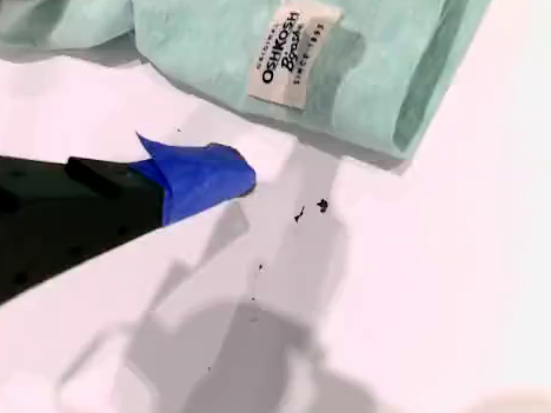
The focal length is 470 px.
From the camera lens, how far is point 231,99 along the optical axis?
112 millimetres

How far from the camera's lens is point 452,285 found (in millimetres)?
87

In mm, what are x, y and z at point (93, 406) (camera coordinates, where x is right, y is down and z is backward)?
(-51, 56, -129)

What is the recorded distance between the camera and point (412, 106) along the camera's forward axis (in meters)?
0.09

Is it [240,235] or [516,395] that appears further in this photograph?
[240,235]

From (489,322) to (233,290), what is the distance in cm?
5.6

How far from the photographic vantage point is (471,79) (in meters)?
0.09

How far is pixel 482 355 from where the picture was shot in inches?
3.24

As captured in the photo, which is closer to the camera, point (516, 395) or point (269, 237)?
point (516, 395)

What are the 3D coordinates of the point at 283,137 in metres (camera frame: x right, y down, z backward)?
(0.002, -0.017, -0.112)

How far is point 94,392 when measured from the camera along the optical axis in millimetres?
129

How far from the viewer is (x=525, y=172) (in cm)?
8.4

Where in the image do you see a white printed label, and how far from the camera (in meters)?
(291, 55), 0.097 meters

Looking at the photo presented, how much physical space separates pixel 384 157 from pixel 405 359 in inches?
1.61

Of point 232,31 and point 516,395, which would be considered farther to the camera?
point 232,31

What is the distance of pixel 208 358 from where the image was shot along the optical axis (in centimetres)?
11.1

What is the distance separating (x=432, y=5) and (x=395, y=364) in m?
0.07
